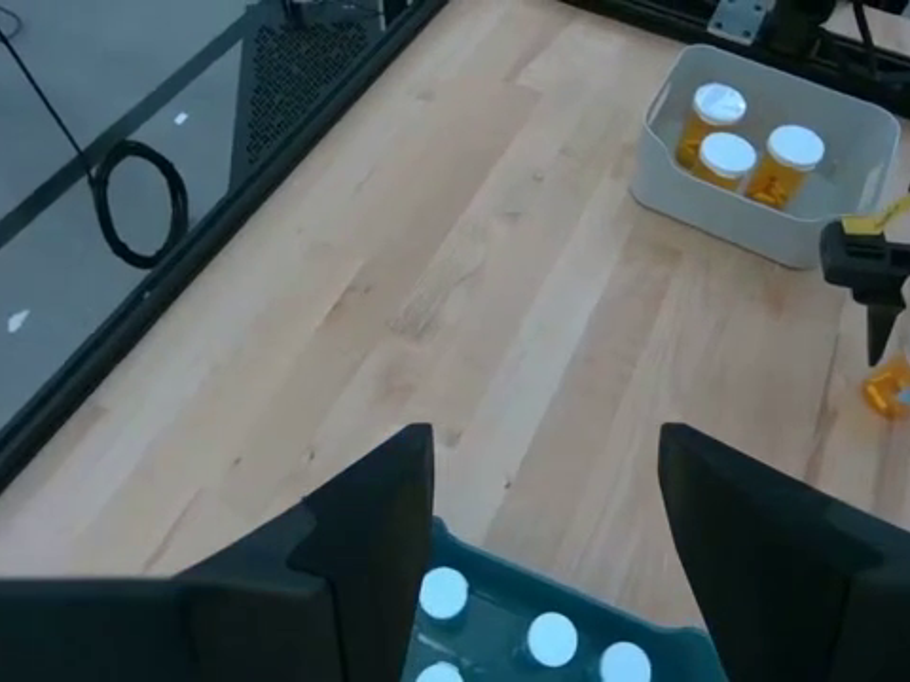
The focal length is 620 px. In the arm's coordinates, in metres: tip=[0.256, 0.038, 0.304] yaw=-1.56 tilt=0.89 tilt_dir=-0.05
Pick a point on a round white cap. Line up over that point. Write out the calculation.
Round white cap: at (550, 633)
Going straight down, the gripper lands at: (473, 637)
Gap right in the image: about 0.038 m
Gap up in the image: about -0.003 m
Image right, in the arm's axes = (cos(yaw), sin(yaw)) = (cos(-1.56), sin(-1.56)) = (0.011, -1.000)
Image up, in the arm's axes = (-sin(yaw), cos(yaw)) = (1.000, 0.011)
Move = gap right * image right + gap up * image up = 0.038 * (0.011, -1.000) + (-0.003) * (1.000, 0.011) = (-0.003, -0.038) m
Target = tip + move = (0.256, 0.038) + (-0.003, -0.038) = (0.253, 0.000) m
Distance to move = sqrt((-0.003)^2 + (-0.038)^2) = 0.038 m
Lined up before moving (within 0.02 m)? 0.038 >= 0.02, so no
